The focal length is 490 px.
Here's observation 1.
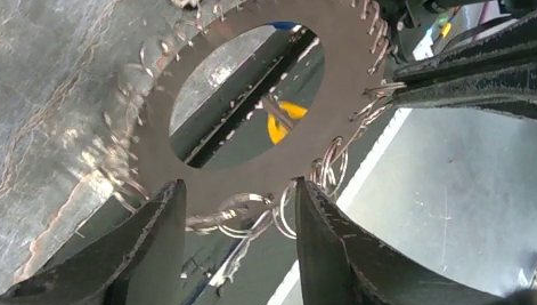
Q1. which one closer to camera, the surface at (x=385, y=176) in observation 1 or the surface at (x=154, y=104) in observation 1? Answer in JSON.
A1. {"answer": "surface at (x=154, y=104) in observation 1"}

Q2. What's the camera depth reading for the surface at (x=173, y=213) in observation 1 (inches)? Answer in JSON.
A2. {"answer_in": 4.7}

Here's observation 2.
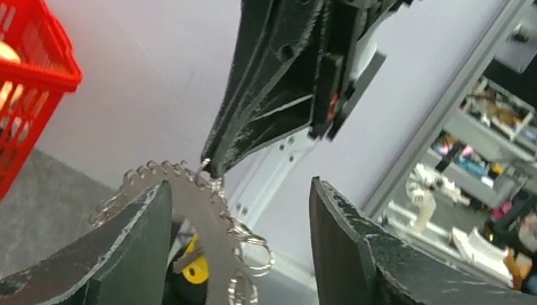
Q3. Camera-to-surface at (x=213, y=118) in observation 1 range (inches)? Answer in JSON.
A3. {"answer_in": 12.8}

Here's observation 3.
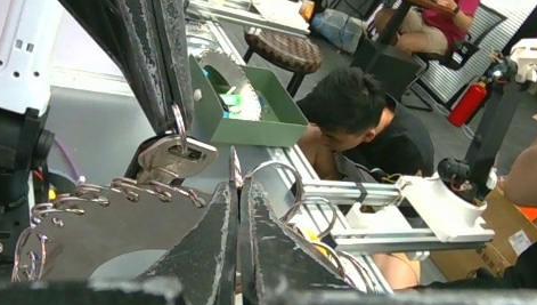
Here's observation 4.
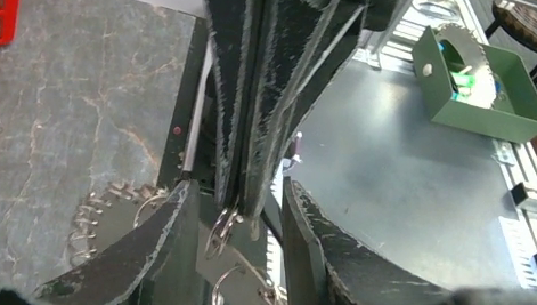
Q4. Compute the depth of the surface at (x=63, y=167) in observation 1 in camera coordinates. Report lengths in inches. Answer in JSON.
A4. {"answer_in": 10.1}

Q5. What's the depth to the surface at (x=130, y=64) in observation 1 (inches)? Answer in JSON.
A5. {"answer_in": 11.0}

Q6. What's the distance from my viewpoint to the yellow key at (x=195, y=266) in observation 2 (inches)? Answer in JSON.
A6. {"answer_in": 11.8}

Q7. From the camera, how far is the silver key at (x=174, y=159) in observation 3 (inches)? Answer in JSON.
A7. {"answer_in": 6.1}

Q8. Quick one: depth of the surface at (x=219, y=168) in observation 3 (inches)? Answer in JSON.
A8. {"answer_in": 32.2}

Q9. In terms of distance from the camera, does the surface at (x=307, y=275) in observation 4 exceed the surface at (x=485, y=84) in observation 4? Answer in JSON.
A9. {"answer": false}

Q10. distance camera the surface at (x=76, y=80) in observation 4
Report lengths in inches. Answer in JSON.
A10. {"answer_in": 25.2}

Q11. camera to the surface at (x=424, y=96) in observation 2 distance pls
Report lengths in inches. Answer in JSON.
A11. {"answer_in": 33.6}

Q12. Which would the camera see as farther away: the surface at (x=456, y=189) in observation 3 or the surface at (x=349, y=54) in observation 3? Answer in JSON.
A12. {"answer": "surface at (x=349, y=54) in observation 3"}

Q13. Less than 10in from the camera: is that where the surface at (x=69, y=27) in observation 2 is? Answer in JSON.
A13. {"answer": false}

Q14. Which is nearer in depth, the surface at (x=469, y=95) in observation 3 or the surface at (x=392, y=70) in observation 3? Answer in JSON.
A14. {"answer": "surface at (x=392, y=70) in observation 3"}

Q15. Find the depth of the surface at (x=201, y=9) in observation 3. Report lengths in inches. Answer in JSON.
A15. {"answer_in": 51.0}

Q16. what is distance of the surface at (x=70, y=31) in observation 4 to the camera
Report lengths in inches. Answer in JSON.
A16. {"answer_in": 27.3}

